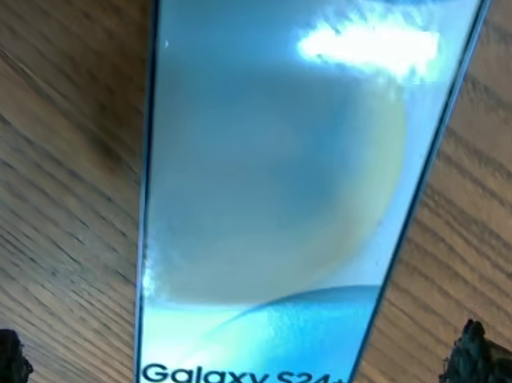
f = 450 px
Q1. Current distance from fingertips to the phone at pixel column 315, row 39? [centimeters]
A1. 7.3 centimeters

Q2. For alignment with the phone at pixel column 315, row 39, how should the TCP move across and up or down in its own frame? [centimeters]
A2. right: 1.7 centimeters; up: 6.0 centimeters

